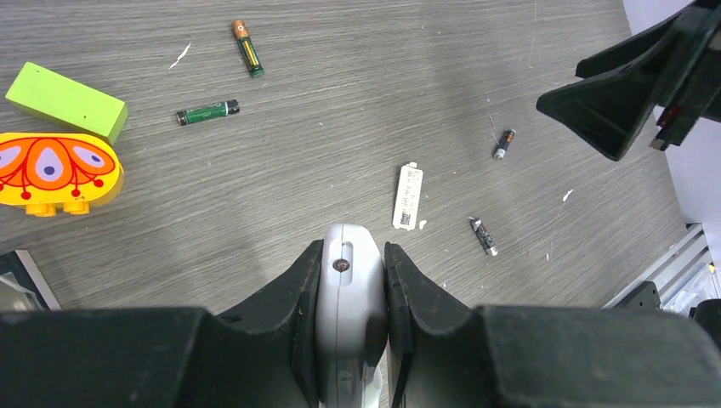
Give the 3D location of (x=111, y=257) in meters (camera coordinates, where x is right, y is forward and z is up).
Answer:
(-0.158, 0.231, -0.033)

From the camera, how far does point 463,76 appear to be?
39.6 cm

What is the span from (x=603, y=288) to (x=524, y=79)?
28.9 cm

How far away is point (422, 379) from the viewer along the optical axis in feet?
0.208

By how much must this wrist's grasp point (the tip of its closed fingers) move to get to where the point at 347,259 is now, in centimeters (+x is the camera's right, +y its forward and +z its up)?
(-0.1, -3.8, 0.2)

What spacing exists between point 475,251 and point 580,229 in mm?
185

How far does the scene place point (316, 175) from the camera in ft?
0.995

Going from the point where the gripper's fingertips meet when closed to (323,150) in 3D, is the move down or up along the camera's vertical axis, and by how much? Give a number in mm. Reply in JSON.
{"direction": "up", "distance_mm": 64}

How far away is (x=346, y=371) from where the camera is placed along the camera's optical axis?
98mm

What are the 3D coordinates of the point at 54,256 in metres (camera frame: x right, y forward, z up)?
(-0.183, 0.218, -0.031)

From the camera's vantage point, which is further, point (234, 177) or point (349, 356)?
point (234, 177)

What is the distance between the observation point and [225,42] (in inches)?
11.02

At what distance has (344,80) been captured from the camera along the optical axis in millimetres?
325

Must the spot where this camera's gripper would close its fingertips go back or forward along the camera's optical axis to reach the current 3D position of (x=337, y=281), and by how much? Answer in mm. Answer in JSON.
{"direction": "back", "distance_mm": 45}

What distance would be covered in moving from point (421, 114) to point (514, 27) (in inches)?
7.90

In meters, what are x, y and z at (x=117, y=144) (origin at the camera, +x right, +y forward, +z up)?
(-0.159, 0.239, 0.039)

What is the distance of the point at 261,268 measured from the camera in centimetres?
27.4

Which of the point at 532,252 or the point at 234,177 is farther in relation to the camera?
the point at 532,252

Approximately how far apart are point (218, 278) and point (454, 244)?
221mm

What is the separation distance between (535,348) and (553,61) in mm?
542

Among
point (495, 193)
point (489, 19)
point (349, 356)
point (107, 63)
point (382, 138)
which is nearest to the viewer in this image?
point (349, 356)

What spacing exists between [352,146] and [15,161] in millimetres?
219

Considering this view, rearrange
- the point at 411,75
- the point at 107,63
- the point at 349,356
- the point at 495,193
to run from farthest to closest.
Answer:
the point at 495,193, the point at 411,75, the point at 107,63, the point at 349,356

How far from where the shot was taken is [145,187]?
0.244 meters

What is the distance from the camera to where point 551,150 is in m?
0.454

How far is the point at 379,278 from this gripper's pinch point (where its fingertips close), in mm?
40

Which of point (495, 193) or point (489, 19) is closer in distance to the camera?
point (495, 193)
